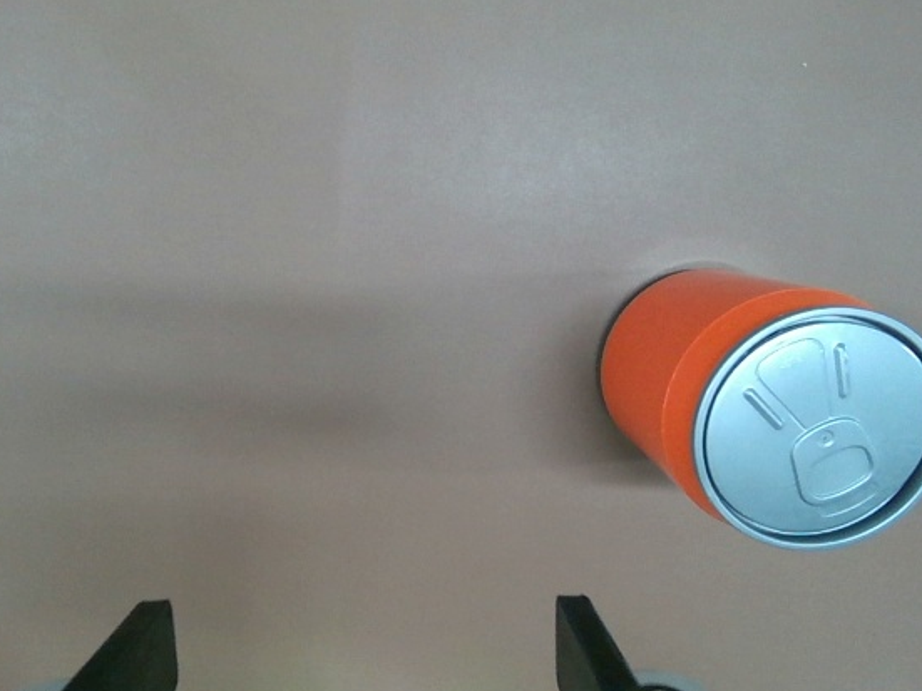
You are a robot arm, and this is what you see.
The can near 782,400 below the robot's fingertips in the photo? No.
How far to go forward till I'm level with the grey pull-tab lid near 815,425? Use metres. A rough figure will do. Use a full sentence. The approach-axis offset between the TCP and the grey pull-tab lid near 815,425 is 0.25 m.
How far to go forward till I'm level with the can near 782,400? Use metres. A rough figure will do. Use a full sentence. The approach-axis offset between the TCP and the can near 782,400 is 0.25 m.
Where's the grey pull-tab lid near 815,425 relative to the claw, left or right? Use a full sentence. With respect to the fingers, the grey pull-tab lid near 815,425 is located on the right.
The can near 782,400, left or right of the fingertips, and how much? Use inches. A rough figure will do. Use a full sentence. The left/right gap between the gripper fingers and the can near 782,400 measures 10 in right.
